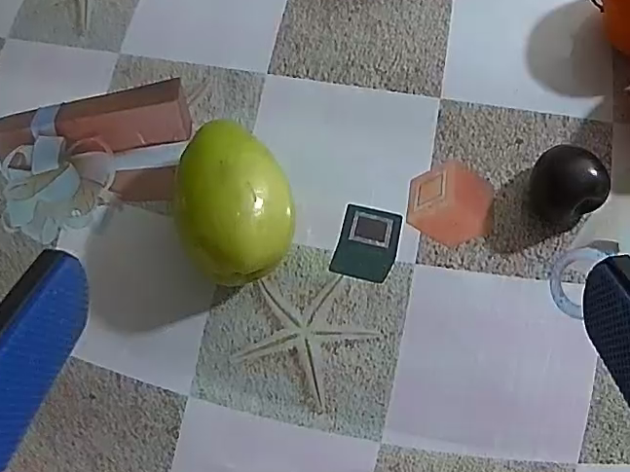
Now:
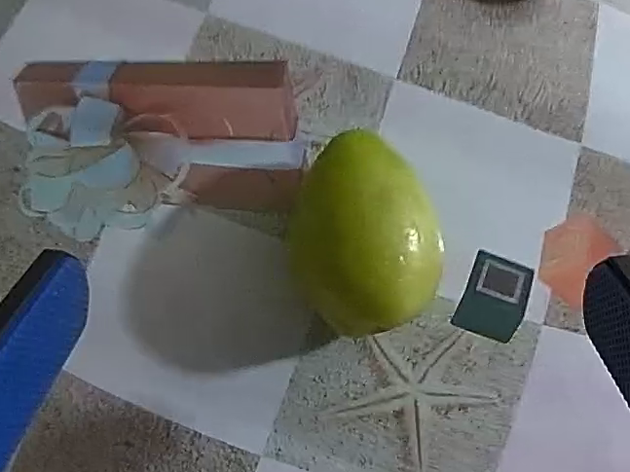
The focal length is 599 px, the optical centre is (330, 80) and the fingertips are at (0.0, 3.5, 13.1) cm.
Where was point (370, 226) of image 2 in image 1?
[212, 192]
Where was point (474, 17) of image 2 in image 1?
[333, 8]
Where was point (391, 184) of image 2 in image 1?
[230, 157]
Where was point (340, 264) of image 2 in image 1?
[198, 227]
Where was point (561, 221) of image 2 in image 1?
[427, 169]
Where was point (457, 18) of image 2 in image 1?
[317, 13]
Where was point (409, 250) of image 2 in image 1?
[247, 207]
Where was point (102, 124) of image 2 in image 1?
[52, 153]
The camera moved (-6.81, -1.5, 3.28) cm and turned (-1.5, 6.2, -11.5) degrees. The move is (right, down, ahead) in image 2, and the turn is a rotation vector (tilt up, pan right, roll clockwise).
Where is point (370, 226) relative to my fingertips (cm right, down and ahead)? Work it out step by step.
In image 1: (212, 192)
Lens distortion: small
With the camera's turn undone = (212, 192) rotated by (1.5, -6.2, 11.5) degrees = (125, 146)
Shift in x = 125 - 370 = -245 px
Pixels from centre = 125 - 330 = -205 px
Depth = (focal length * move right - pixels from centre * move ahead) / shift = (599 * (-6.81) - (-205) * 3.28) / (-245) = (-4079.19 - (-672.4)) / (-245) = -3406.79 / (-245) = 13.9 cm
Right of the camera = (x - centre x) * depth / focal length = (370 - 330) * 13.9 / 599 = 0.9 cm
Down from the camera = (y - centre y) * depth / focal length = (226 - 80) * 13.9 / 599 = 3.4 cm
From the fingertips = (right, down, depth) - fingertips = (0.9, 3.4, 13.9) - (0.0, 3.5, 13.1) = (0.9, -0.1, 0.8) cm
Between the fingers? maybe
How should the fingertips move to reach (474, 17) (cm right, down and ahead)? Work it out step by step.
In image 1: (333, 8)
Lens distortion: small
With the camera's turn undone = (333, 8) rotated by (1.5, -6.2, 11.5) degrees = (284, -13)
Shift in x = 284 - 474 = -190 px
Pixels from centre = 284 - 330 = -46 px
Depth = (focal length * move right - pixels from centre * move ahead) / shift = (599 * (-6.81) - (-46) * 3.28) / (-190) = (-4079.19 - (-150.88)) / (-190) = -3928.31 / (-190) = 20.7 cm
Right of the camera = (x - centre x) * depth / focal length = (474 - 330) * 20.7 / 599 = 5.0 cm
Down from the camera = (y - centre y) * depth / focal length = (17 - 80) * 20.7 / 599 = -2.2 cm
From the fingertips = (right, down, depth) - fingertips = (5.0, -2.2, 20.7) - (0.0, 3.5, 13.1) = (5.0, -5.7, 7.6) cm
Between the fingers? no
